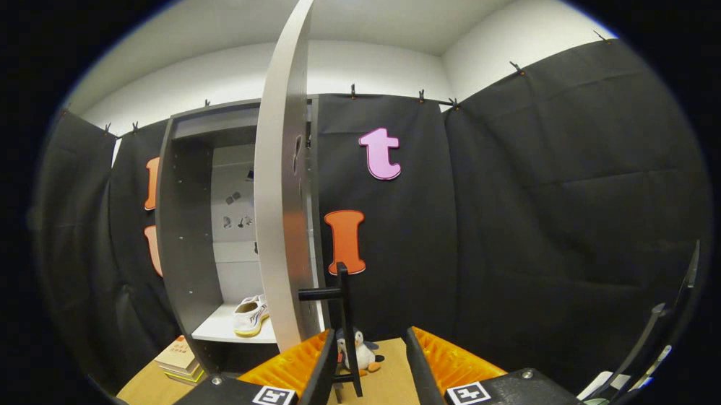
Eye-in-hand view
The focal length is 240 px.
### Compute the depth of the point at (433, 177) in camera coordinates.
42.9 in

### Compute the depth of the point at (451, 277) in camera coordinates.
40.4 in

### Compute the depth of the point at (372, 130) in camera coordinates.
42.8 in

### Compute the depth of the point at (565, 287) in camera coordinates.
20.8 in

